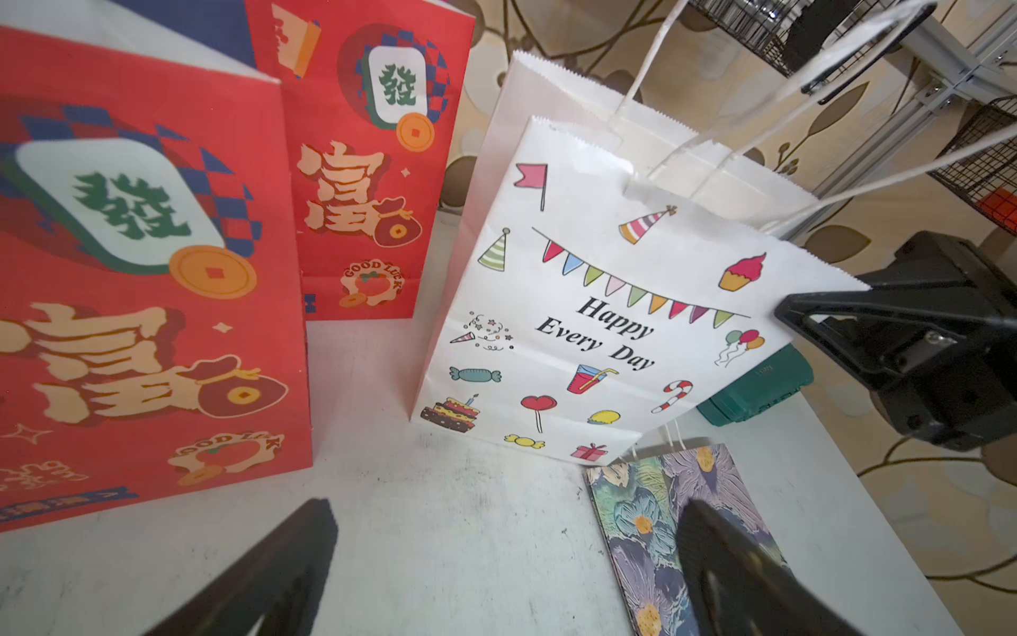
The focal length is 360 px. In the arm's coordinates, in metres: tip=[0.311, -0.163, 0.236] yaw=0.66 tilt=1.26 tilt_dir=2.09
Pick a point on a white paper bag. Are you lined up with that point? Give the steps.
White paper bag: at (577, 331)
Spot straight below the gripper: (378, 618)
Offset right in the image ≈ 0.073 m
Offset up in the image ≈ 0.130 m
Image right, in the arm's axes = (cos(yaw), sin(yaw)) = (cos(0.66), sin(0.66)) = (0.790, 0.613)
Image up, in the arm's axes = (-sin(yaw), cos(yaw)) = (-0.613, 0.790)
Move = offset right * image right + offset up * image up = 0.073 * (0.790, 0.613) + 0.130 * (-0.613, 0.790) = (-0.022, 0.147) m
Target = tip + move = (0.311, -0.163) + (-0.022, 0.147) = (0.289, -0.016) m
Distance to move = sqrt((-0.022)^2 + 0.147^2) = 0.149 m
Lined up (within 0.02 m)? 0.149 >= 0.02, so no
